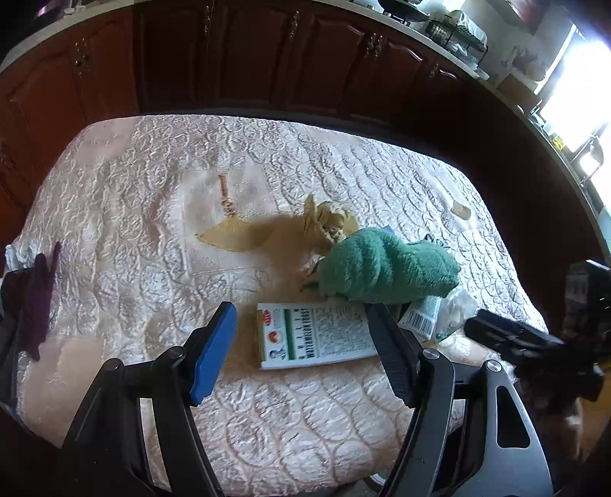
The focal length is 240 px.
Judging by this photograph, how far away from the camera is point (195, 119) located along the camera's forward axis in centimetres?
29.8

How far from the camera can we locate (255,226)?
0.239 meters

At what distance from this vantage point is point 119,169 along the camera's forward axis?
22.3 centimetres

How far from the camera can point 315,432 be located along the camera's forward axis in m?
0.149

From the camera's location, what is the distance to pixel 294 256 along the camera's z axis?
233 millimetres

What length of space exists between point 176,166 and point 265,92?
108.7 centimetres

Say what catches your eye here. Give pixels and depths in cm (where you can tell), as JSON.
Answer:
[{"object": "brown spill", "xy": [237, 237], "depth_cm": 22.7}, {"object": "quilted pink tablecloth", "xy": [153, 214], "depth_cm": 21.1}, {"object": "green towel", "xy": [386, 264], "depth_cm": 16.9}, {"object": "small flat white-and-green box", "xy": [313, 337], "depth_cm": 17.2}, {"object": "purple cloth", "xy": [38, 298]}]

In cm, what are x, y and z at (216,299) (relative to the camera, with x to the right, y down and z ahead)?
(-7.4, 4.3, 19.1)

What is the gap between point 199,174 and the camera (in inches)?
9.90

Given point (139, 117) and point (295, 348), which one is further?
point (139, 117)

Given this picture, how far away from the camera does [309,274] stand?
225mm

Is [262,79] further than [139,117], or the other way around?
[262,79]

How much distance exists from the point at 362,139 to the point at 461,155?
4.669 feet

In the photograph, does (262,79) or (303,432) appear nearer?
(303,432)

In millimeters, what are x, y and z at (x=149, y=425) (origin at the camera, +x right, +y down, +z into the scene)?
(-116, 132, 112)

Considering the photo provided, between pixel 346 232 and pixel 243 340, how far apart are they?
0.425 ft

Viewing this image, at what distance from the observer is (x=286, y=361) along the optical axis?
0.517ft

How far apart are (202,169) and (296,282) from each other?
17.5cm
